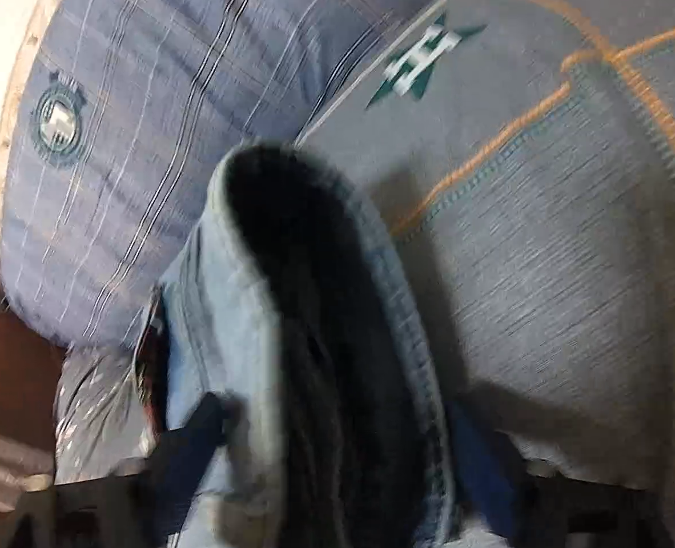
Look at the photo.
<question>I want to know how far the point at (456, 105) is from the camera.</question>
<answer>~16.9cm.</answer>
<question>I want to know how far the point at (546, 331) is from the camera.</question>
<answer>~10.2cm.</answer>
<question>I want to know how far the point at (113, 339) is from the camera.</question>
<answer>~65.2cm.</answer>
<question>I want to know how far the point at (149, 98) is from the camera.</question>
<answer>~36.3cm.</answer>
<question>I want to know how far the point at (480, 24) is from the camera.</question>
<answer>~17.6cm.</answer>
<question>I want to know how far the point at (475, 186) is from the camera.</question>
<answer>~14.4cm.</answer>
